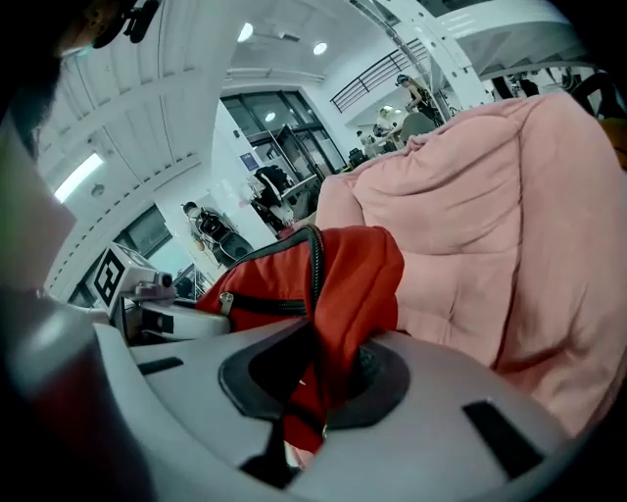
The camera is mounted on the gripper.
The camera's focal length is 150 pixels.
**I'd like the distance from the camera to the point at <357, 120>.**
416.8 centimetres

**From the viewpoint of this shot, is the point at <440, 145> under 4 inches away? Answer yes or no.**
no

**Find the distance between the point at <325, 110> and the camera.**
411.5 centimetres

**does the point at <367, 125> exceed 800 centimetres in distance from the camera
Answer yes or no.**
no

